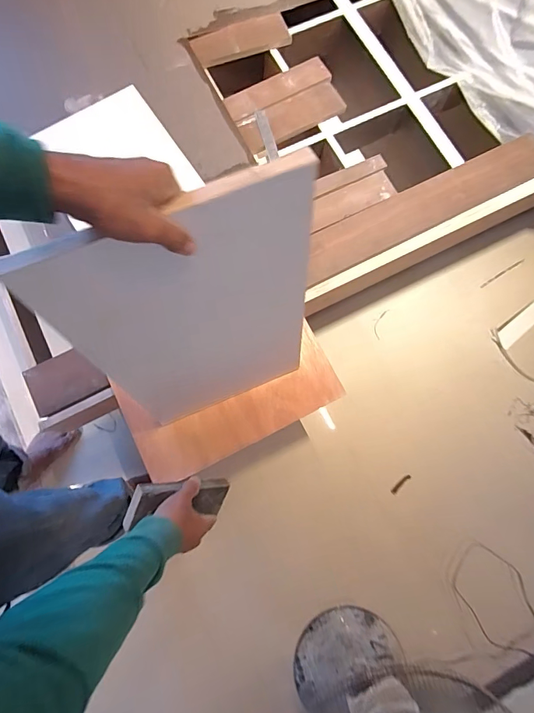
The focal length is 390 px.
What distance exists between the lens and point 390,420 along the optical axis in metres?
1.20

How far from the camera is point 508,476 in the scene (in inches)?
47.38

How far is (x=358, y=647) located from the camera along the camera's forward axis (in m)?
1.04

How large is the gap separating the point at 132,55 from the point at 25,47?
0.42m

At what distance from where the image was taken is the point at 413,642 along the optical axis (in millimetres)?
1054

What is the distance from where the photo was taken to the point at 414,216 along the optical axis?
1015 mm

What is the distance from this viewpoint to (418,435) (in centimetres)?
119.2

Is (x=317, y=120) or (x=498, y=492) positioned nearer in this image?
(x=317, y=120)

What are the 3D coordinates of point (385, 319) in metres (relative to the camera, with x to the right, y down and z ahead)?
(0.375, -0.117, 1.270)

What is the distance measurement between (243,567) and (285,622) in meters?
0.18

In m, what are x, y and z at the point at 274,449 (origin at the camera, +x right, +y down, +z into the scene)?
(0.020, 0.285, 1.200)

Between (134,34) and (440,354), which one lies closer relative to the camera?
(440,354)

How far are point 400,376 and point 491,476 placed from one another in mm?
395

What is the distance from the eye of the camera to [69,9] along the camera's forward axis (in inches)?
59.49

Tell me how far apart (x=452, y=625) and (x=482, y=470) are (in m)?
0.43

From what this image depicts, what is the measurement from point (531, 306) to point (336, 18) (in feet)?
3.49

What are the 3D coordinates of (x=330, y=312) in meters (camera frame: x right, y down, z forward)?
(0.197, -0.138, 1.249)

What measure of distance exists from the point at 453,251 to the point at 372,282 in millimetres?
460

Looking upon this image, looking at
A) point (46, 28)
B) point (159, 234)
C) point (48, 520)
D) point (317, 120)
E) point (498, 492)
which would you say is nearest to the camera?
point (159, 234)

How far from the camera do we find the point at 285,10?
113.6 centimetres

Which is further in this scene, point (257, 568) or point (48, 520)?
point (257, 568)

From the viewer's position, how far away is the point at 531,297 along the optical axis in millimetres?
1303

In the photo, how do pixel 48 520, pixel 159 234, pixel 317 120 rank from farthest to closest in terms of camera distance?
pixel 317 120
pixel 48 520
pixel 159 234
